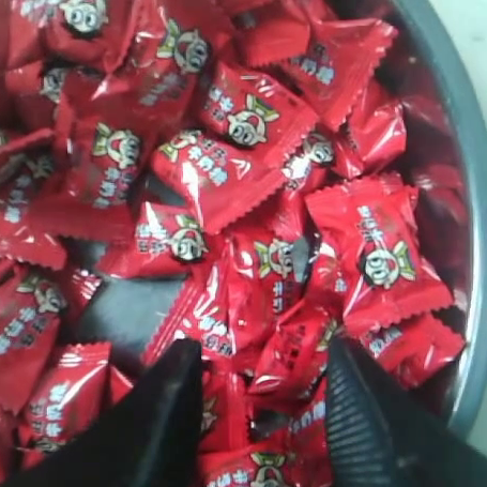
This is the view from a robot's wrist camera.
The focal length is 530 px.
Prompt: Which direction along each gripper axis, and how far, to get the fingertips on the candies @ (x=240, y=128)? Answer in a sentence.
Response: Move 7 mm left, 48 mm up and 50 mm forward.

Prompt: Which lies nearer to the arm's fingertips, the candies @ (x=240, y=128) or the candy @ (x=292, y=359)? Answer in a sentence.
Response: It would be the candy.

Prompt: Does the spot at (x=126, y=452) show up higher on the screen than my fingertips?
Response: No.

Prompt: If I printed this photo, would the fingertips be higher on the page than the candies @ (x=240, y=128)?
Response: No.

